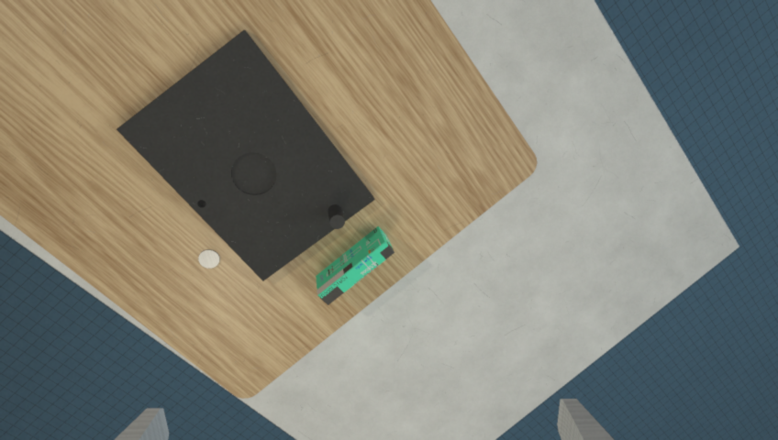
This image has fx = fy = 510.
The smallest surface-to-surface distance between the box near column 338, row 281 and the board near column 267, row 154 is 0.03 metres.
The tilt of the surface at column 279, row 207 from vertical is 90°.
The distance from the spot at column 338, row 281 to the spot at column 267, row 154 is 0.13 metres.
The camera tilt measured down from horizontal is 67°.
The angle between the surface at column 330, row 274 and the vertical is 0°.
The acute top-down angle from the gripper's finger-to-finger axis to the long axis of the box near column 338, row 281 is 36°.
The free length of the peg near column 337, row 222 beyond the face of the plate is 0.03 metres.
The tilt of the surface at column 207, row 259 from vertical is 90°.
